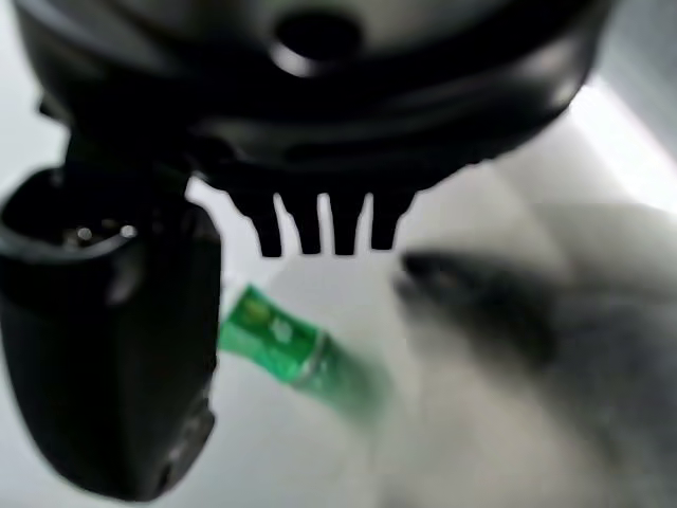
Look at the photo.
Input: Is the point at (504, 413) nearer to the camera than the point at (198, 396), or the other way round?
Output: point at (198, 396)
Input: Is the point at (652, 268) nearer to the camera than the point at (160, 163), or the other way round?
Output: point at (160, 163)
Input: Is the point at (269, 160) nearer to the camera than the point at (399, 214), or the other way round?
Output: point at (269, 160)
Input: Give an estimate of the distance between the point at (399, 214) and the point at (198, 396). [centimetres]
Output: 8.9
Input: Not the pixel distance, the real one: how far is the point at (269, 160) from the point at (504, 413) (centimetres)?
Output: 21.1
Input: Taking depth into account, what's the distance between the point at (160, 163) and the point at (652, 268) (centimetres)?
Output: 25.5
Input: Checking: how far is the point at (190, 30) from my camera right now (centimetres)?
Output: 4.5
